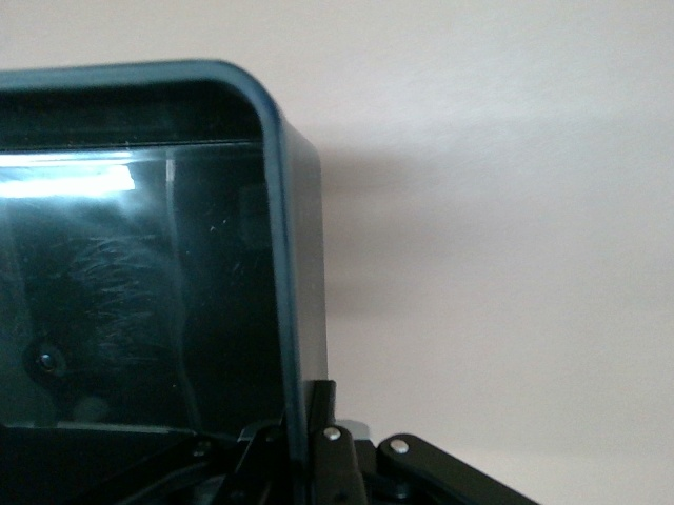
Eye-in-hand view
1. depth of the tray located at (125, 295)
Use cm.
Around 19.6cm
2. how far away is pixel (598, 194) from the camera in this shot
Use cm.
Around 28.7cm
3. distance from camera to pixel (196, 69) in cm?
Around 8.0cm
4. Quick one: depth of pixel (154, 251) in cm?
Around 18.9cm
5. Which one is closer to the lens, pixel (117, 300) or pixel (589, 143), in this image?
Pixel (117, 300)
